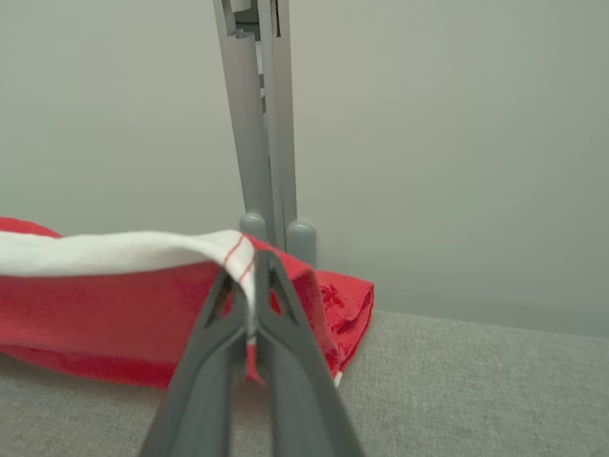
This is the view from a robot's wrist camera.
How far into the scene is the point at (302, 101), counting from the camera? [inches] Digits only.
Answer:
17.8
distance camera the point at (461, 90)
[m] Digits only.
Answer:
0.420
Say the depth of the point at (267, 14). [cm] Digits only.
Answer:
40.6
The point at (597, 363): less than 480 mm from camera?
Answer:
Yes.
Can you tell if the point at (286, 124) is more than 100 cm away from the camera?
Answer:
No.
